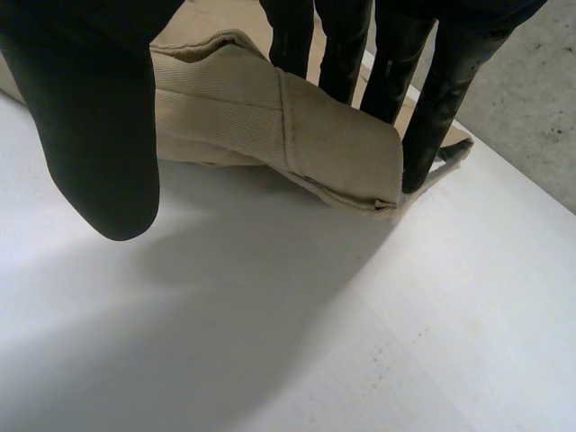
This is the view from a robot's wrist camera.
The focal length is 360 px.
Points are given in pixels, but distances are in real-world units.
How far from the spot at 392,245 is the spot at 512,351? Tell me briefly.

About 0.090 m apart.

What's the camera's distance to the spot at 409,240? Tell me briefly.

About 0.238 m from the camera.

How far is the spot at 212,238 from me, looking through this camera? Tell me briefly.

The depth is 0.170 m.

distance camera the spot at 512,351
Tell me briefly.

That's 0.204 m.

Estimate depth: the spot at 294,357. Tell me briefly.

It's about 0.145 m away.

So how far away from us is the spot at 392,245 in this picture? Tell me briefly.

Depth: 0.226 m.

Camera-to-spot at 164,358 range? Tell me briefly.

It's about 0.127 m away.

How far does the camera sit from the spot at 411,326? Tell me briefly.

Roughly 0.184 m.

